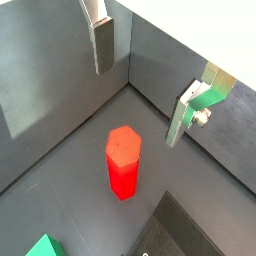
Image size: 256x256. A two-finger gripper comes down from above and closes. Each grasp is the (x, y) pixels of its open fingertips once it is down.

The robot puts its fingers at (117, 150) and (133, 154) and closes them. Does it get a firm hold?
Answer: No

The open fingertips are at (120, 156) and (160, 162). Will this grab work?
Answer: No

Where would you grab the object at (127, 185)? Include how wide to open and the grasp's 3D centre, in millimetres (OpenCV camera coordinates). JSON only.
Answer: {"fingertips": [[100, 159], [147, 159]], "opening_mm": 71, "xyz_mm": [-2, 34, 237]}

